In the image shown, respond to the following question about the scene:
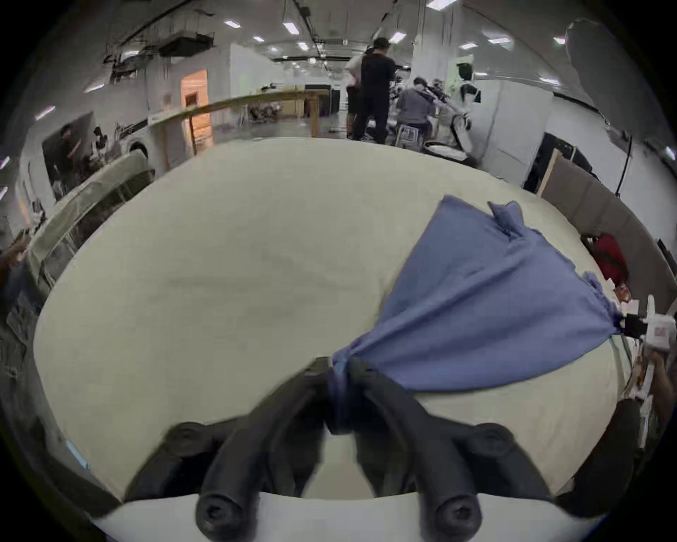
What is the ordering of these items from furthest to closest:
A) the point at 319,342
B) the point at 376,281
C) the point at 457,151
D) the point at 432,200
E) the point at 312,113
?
the point at 457,151 → the point at 312,113 → the point at 432,200 → the point at 376,281 → the point at 319,342

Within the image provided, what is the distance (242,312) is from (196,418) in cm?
10.7

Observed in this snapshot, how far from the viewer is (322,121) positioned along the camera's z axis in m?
5.08

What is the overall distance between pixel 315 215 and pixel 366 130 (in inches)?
115.77

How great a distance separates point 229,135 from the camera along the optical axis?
13.084ft

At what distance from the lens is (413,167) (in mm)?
569

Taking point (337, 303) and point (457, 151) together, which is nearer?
point (337, 303)

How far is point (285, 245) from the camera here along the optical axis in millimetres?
245

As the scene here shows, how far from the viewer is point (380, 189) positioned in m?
0.39

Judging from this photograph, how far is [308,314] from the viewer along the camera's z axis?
0.18 meters

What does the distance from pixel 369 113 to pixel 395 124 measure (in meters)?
0.48

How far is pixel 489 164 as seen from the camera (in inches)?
90.56

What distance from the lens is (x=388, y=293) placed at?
0.658 ft

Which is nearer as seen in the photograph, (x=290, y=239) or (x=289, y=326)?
(x=289, y=326)

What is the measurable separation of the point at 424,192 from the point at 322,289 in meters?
0.36

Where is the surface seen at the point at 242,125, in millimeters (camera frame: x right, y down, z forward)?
(-3054, -4623, 4752)

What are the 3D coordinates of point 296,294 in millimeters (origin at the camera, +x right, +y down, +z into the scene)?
(-42, 22, 195)

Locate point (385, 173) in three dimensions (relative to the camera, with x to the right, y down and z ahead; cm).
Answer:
(12.4, -25.8, 47.8)

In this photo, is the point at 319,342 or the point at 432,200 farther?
the point at 432,200

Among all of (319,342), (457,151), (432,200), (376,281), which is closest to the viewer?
(319,342)

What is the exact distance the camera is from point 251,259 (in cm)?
22.5

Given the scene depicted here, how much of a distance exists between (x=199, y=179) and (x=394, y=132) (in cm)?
321.2

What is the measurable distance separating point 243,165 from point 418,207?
49.7 cm
